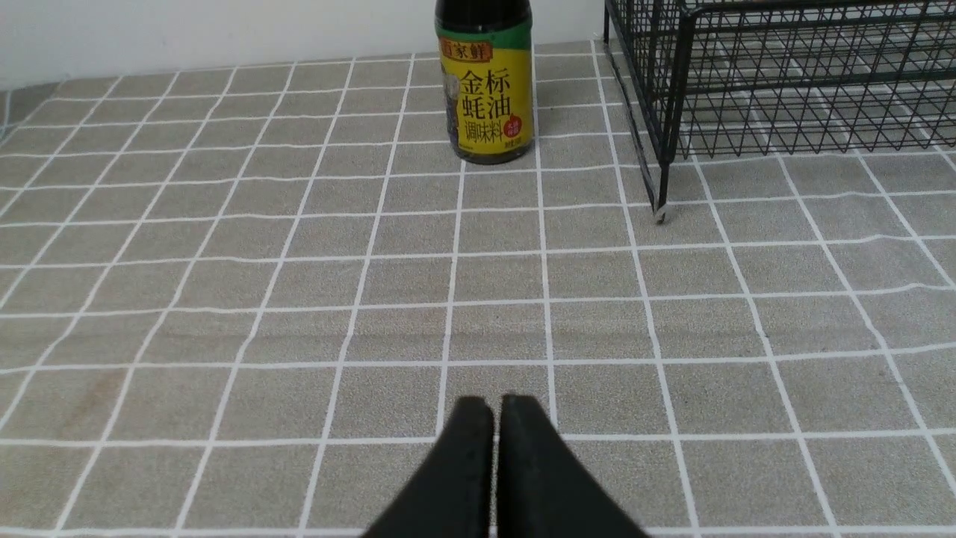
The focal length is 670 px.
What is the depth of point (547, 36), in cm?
55.2
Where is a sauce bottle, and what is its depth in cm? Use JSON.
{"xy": [485, 98], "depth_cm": 40.5}
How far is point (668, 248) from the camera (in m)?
0.365
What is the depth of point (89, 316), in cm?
35.1
